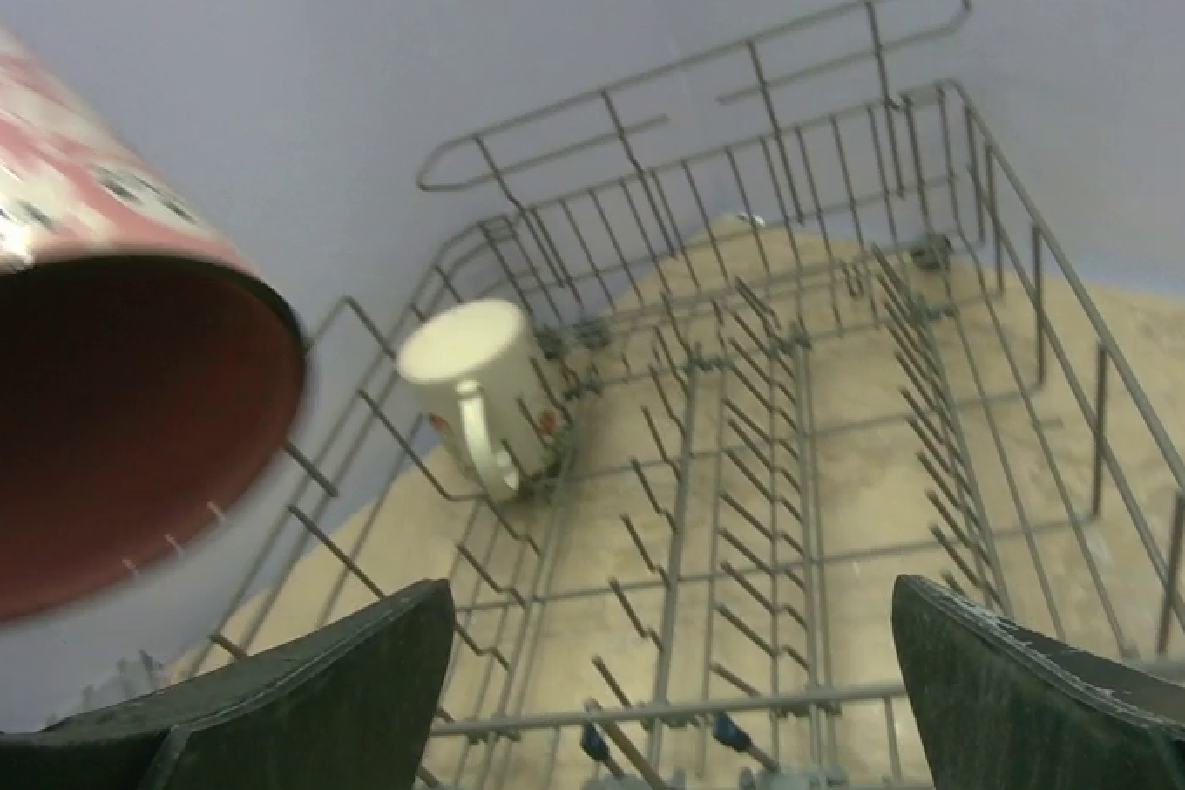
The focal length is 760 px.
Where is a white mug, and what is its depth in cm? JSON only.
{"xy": [478, 370], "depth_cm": 53.7}
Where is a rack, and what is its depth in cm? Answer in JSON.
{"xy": [863, 417], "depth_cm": 57.9}
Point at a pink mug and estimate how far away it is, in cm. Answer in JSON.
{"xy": [119, 356], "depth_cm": 17.2}
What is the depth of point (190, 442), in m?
0.164
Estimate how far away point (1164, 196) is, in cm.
53.5
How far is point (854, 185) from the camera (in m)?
0.713
